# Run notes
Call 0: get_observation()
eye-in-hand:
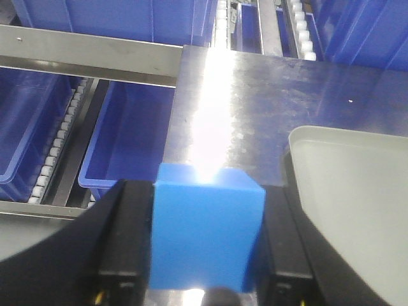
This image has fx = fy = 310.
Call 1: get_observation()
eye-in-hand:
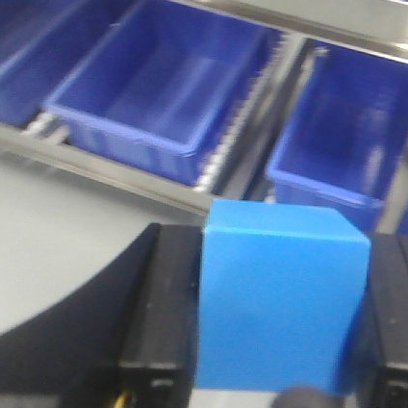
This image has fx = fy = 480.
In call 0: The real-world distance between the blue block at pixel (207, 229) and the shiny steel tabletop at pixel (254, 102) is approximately 352 mm.
